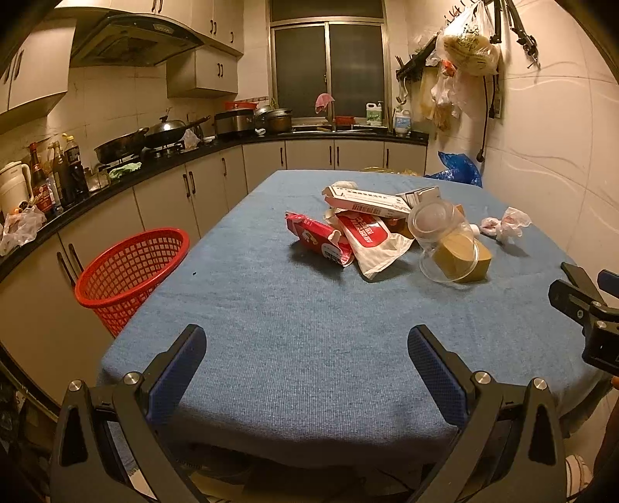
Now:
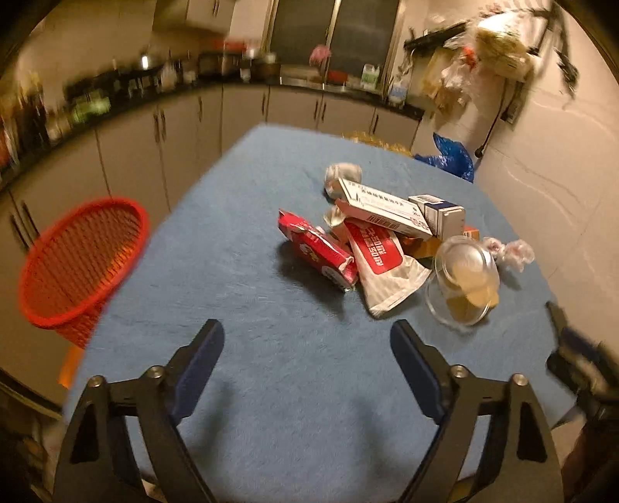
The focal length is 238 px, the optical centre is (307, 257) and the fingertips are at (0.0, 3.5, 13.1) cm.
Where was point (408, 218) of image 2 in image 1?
[391, 205]
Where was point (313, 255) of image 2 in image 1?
[313, 240]
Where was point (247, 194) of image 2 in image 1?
[266, 216]
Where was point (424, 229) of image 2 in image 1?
[405, 210]
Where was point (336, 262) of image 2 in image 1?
[326, 235]
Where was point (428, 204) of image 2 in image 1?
[409, 193]
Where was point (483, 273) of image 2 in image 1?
[454, 222]
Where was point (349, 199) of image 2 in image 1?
[335, 195]
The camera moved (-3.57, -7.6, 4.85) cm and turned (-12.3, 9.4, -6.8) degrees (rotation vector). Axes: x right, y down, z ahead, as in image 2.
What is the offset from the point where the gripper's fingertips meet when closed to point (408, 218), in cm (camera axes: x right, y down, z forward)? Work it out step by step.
Match in image 1: (391, 205)
Lens distortion: small
Corrected for the turn = (391, 205) rotated by (12.3, -9.4, 6.8) degrees = (362, 160)
Shift in y = 160 − 218 = -58 px
Pixels from centre = 160 − 257 = -97 px
Depth = (focal length × move down − pixels from centre × move ahead) / shift = (238 × (-7.6) − (-97) × 4.85) / (-58) = (-1808.8 − (-470.45)) / (-58) = -1338.35 / (-58) = 23.1 cm
Right of the camera ≈ 10.6 cm
Down from the camera ≈ -4.1 cm
From the fingertips = (right, down, depth) − fingertips = (10.6, -4.1, 23.1) − (0.0, 3.5, 13.1) = (10.6, -7.6, 10.0) cm
Between the fingers? no
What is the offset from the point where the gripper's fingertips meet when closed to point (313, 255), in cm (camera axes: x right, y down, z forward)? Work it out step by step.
Match in image 1: (313, 240)
Lens distortion: small
Corrected for the turn = (313, 240) rotated by (12.3, -9.4, 6.8) degrees = (278, 185)
Shift in y = 185 − 255 = -70 px
Pixels from centre = 185 − 257 = -72 px
Depth = (focal length × move down − pixels from centre × move ahead) / shift = (238 × (-7.6) − (-72) × 4.85) / (-70) = (-1808.8 − (-349.2)) / (-70) = -1459.6 / (-70) = 20.9 cm
Right of the camera = (x − centre x) × depth / focal length = (313 − 307) × 20.9 / 238 = 0.5 cm
Down from the camera = (y − centre y) × depth / focal length = (255 − 257) × 20.9 / 238 = -0.2 cm
From the fingertips = (right, down, depth) − fingertips = (0.5, -0.2, 20.9) − (0.0, 3.5, 13.1) = (0.5, -3.7, 7.8) cm
Between the fingers? no
